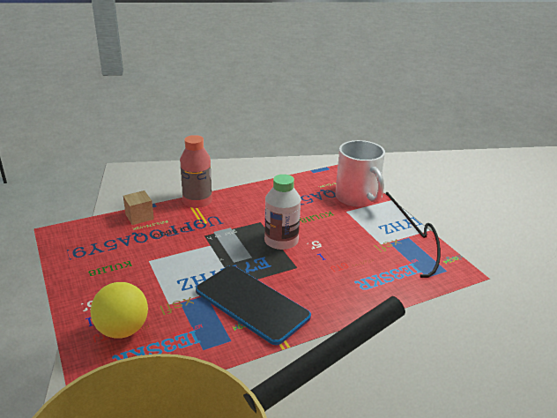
The 3D distance between the phone at (x=254, y=304) and the bottle at (x=282, y=213) comes to 14.8 cm.
Point (x=122, y=415) has a depth from the camera of 53.6 cm.
The distance of point (x=473, y=313) from the block at (x=138, y=207) is about 51.6 cm.
The depth of the ball at (x=119, y=309) is 64.6 cm.
The range from the camera to the block at (x=138, y=207) is 88.0 cm.
